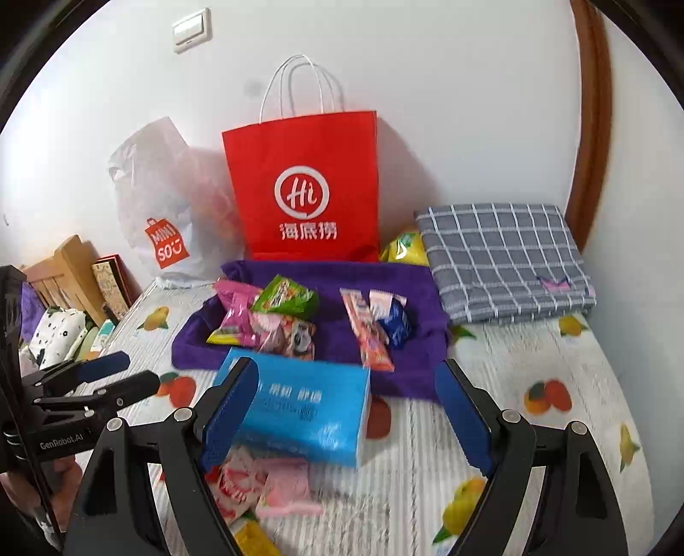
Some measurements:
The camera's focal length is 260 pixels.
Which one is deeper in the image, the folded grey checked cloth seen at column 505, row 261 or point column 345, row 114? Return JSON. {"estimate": "folded grey checked cloth seen at column 505, row 261"}
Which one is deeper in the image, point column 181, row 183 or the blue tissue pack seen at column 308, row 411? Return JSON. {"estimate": "point column 181, row 183"}
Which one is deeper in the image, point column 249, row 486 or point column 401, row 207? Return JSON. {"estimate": "point column 401, row 207"}
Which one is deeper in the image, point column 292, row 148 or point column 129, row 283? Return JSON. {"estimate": "point column 129, row 283"}
